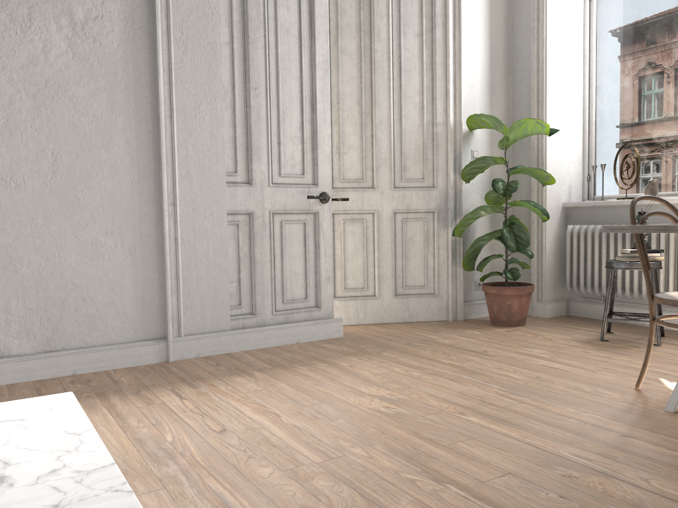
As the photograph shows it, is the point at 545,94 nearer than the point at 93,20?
No

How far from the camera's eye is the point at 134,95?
3.37 m

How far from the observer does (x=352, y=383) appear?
9.70 feet

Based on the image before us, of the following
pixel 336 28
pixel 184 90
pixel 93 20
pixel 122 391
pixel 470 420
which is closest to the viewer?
pixel 470 420

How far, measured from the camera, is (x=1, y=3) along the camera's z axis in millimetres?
3010

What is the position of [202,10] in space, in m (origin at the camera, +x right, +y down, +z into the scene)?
(-0.83, -1.51, 3.56)

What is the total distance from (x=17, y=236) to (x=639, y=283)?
13.3 feet

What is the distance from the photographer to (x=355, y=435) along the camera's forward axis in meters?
2.24

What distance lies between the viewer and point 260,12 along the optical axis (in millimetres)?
3782

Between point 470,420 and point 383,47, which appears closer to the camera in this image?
point 470,420

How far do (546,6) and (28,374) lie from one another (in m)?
4.48

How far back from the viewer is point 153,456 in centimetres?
208

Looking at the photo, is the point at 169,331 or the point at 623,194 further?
the point at 623,194

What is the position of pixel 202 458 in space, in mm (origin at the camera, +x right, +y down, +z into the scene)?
(-475, 698, 2050)

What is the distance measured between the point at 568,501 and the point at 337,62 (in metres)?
3.64

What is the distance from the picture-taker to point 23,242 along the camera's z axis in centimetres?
311

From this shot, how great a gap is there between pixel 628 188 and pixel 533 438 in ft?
10.5

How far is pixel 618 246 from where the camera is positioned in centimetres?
433

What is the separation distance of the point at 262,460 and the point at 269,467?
68 millimetres

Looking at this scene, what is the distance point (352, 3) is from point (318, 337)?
255 centimetres

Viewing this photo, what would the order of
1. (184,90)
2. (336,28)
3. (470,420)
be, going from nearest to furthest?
(470,420) → (184,90) → (336,28)

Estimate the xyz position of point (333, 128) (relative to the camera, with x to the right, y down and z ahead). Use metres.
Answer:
(-0.04, -1.01, 4.53)

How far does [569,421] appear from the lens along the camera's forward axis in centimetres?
235
